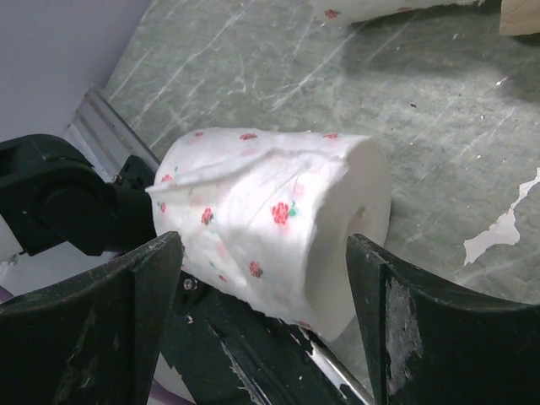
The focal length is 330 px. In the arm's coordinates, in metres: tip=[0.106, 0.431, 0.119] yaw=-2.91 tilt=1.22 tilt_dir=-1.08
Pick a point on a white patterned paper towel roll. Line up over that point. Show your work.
White patterned paper towel roll: pixel (263, 206)
Spot straight below the gripper: (269, 237)
Error right in the picture ~ -0.003 m
Error up in the picture ~ 0.015 m
Picture right, in the arm's axes = (cos(yaw), sin(yaw)) = (cos(-2.91), sin(-2.91)) = (-0.973, -0.230)
Picture up, in the arm's axes = (-sin(yaw), cos(yaw)) = (0.230, -0.973)
Move = error right * picture right + error up * picture up = -0.003 * (-0.973, -0.230) + 0.015 * (0.230, -0.973) = (0.006, -0.014) m
Target = tip + move = (0.106, 0.431) + (0.006, -0.014) = (0.112, 0.417) m
Distance to move = sqrt(0.006**2 + (-0.014)**2) = 0.015 m
Already lined up (within 0.02 m)? 0.015 < 0.02, so yes
